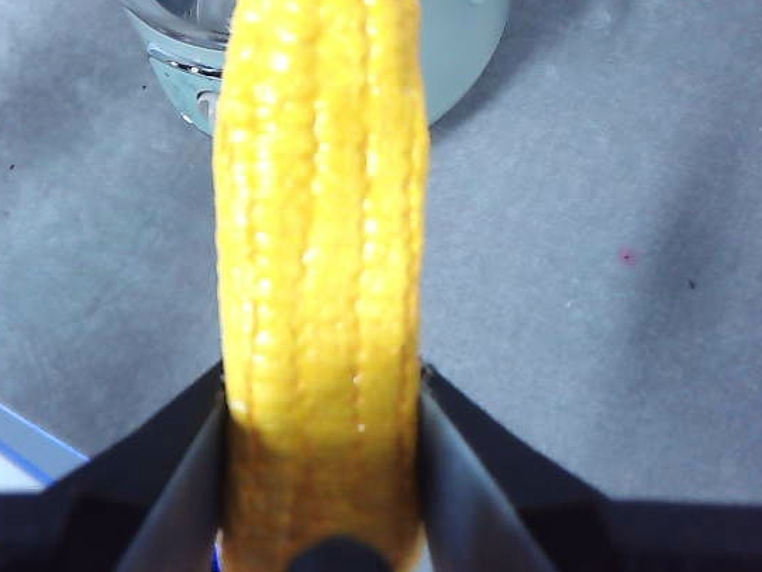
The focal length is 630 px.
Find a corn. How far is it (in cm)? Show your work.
Position in the image: (320, 240)
Edge pixels: (217, 255), (421, 255)
Size in pixels = 421 - 217 = 204 px
True size: about 3.2 cm
Distance from the camera = focal length * true size / size in pixels = 630 * 3.2 / 204 = 9.9 cm
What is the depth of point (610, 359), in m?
0.359
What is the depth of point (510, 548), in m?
0.078
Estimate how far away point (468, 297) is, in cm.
39.0
